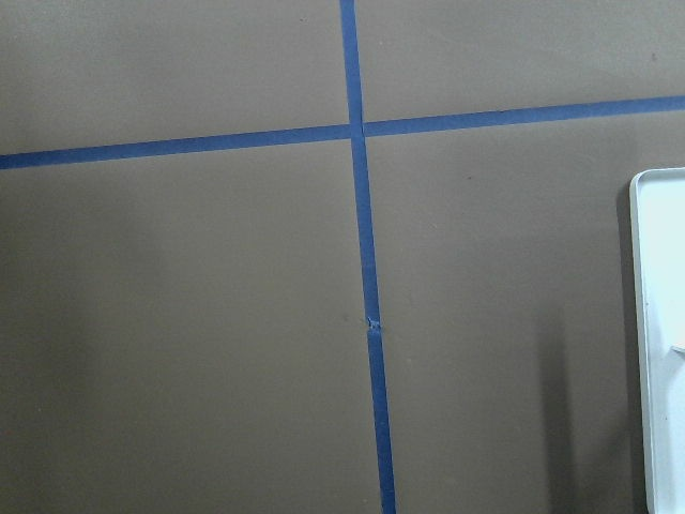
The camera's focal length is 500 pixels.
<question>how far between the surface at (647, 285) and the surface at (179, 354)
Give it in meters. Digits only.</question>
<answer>0.322</answer>
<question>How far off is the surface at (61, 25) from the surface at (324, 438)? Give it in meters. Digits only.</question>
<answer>0.337</answer>
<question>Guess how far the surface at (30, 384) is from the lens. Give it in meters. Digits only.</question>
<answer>0.342</answer>
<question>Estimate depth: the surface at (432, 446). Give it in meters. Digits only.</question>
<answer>0.340</answer>
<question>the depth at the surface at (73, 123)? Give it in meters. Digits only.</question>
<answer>0.341</answer>
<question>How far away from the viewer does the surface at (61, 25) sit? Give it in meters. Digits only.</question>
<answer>0.341</answer>
